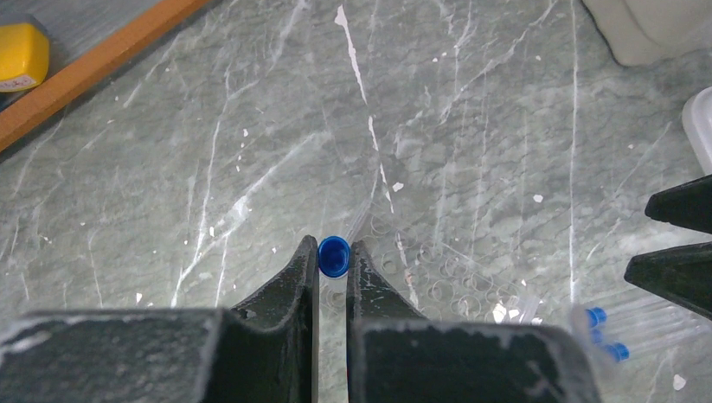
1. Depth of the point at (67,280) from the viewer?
26.3 cm
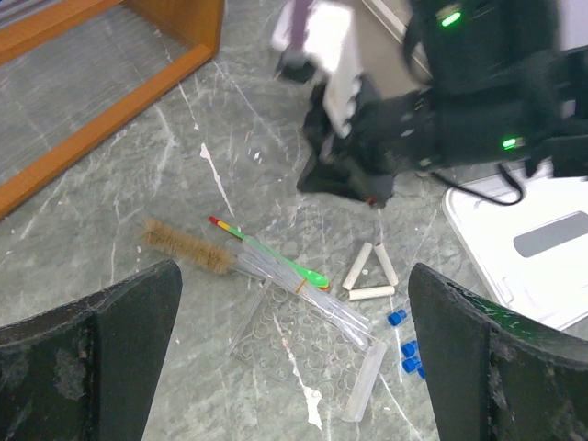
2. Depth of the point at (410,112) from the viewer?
25.8 cm
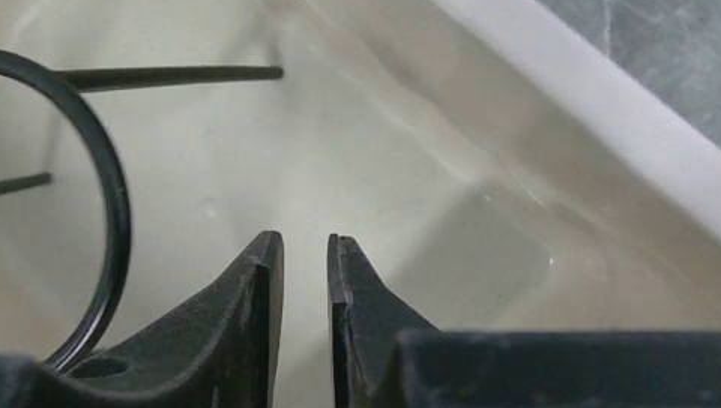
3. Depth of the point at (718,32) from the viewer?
23.5 cm
